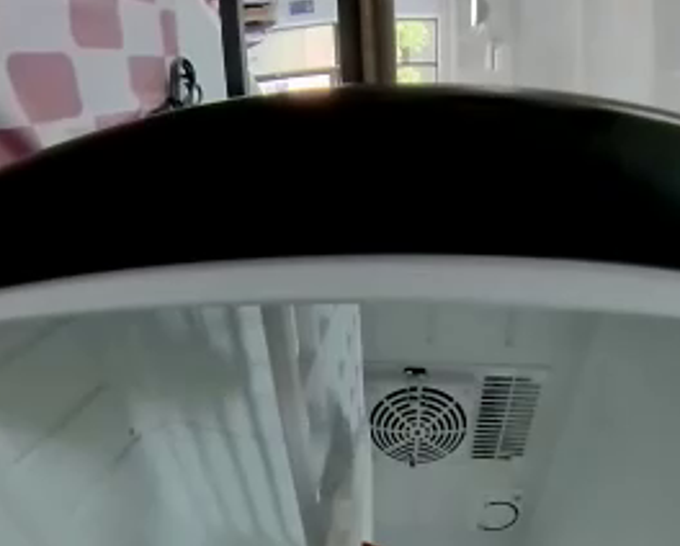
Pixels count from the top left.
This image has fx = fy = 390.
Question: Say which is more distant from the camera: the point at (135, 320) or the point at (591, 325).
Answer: the point at (135, 320)

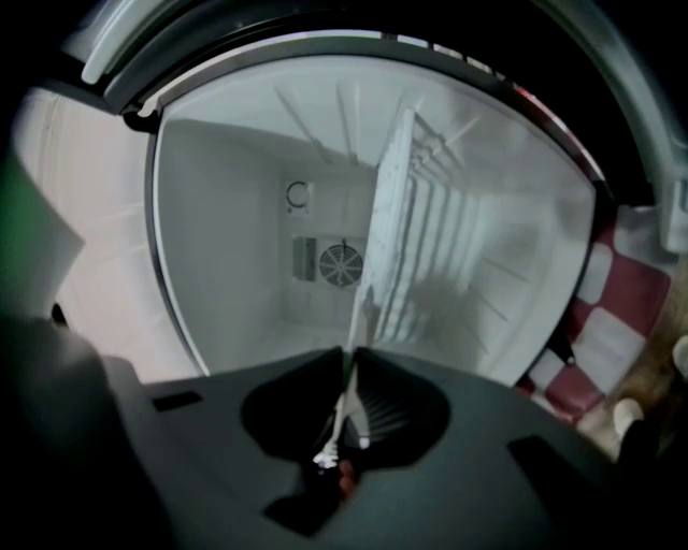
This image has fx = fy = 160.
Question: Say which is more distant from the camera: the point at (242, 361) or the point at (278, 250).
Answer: the point at (278, 250)

